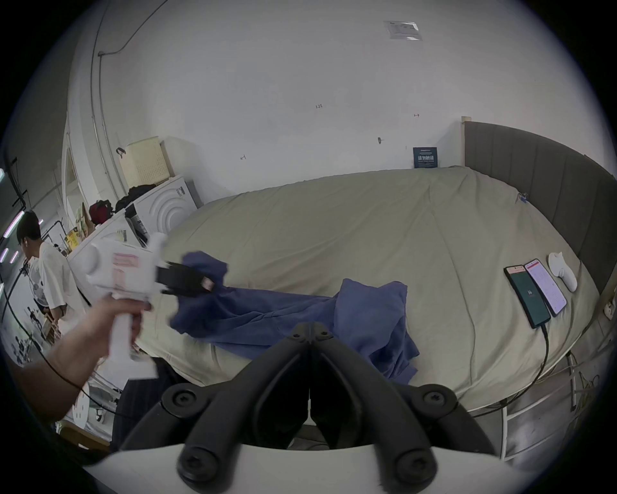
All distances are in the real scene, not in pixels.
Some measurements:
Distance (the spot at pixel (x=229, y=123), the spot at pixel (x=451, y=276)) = 1.54 meters
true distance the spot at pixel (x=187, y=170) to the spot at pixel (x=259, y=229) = 1.37 meters
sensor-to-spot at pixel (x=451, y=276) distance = 0.30 meters
